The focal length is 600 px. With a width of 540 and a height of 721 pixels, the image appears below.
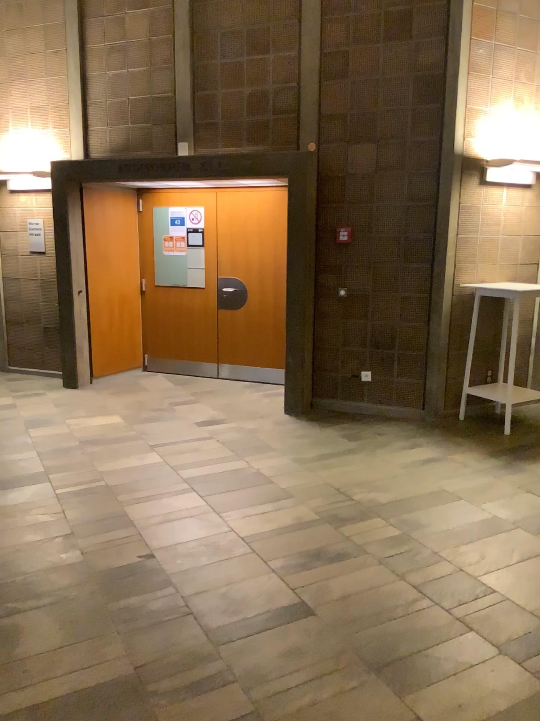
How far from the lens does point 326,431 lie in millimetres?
4871

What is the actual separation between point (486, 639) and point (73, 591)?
5.64ft

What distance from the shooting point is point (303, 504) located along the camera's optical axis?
3.50m

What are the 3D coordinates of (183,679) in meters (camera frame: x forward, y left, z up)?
(2.09, 0.30, -1.14)

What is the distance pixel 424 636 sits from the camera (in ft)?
7.66

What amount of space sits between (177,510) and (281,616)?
1126 mm

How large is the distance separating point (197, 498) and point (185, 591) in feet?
3.15

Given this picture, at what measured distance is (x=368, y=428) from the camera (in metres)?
4.95

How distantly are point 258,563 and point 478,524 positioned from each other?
1.28 metres

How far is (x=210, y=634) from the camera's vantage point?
2.32m

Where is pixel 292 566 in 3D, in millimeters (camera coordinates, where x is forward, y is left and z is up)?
(2826, -112, -1009)

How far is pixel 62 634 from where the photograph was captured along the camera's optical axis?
91.2 inches

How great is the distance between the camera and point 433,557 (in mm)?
2918

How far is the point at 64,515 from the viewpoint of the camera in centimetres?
331

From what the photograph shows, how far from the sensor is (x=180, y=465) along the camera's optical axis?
4.08m

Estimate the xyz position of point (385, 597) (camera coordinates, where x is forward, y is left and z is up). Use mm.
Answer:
(2590, -505, -1059)
